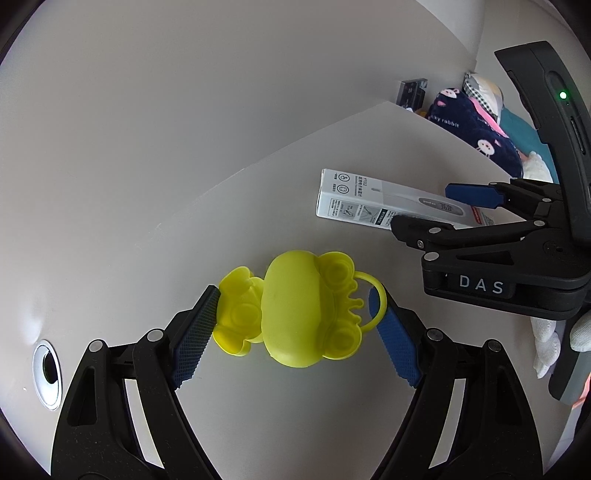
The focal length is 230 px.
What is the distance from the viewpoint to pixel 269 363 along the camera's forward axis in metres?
0.111

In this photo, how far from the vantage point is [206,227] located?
0.162 m

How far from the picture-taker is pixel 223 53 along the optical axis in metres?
0.112

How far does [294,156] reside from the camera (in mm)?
213

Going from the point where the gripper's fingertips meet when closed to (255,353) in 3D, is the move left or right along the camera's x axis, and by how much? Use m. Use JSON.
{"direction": "left", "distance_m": 0.023}

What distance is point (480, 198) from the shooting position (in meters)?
0.140

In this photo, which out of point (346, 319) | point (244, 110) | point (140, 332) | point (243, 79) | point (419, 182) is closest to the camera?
point (346, 319)

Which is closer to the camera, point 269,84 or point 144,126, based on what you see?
point 144,126

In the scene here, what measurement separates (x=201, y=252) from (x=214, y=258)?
0.038 ft

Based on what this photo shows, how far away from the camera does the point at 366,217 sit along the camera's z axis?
0.517 ft

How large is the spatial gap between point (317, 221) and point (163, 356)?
0.438ft

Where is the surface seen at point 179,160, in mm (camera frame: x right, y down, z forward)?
(-86, -55, 146)

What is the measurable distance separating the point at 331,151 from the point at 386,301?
17.2 cm

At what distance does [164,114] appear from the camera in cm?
11.4

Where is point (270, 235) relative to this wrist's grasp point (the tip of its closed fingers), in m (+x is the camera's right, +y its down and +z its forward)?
(-0.018, -0.035, 0.029)

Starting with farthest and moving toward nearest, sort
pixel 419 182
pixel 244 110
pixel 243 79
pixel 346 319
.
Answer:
pixel 419 182, pixel 244 110, pixel 243 79, pixel 346 319

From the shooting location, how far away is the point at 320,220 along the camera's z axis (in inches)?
6.63

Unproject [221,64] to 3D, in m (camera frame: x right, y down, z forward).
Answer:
(-0.052, -0.117, 0.118)

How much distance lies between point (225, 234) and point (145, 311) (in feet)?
0.262

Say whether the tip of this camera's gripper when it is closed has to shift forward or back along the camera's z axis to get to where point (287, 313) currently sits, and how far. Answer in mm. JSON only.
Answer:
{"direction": "back", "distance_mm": 46}

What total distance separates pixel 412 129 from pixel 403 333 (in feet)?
0.987

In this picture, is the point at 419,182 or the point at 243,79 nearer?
the point at 243,79

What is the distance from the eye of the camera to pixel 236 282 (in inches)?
4.33

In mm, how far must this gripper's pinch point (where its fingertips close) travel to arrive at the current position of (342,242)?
52

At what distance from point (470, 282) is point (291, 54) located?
204mm

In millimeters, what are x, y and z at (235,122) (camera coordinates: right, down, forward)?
(-49, -90, 162)
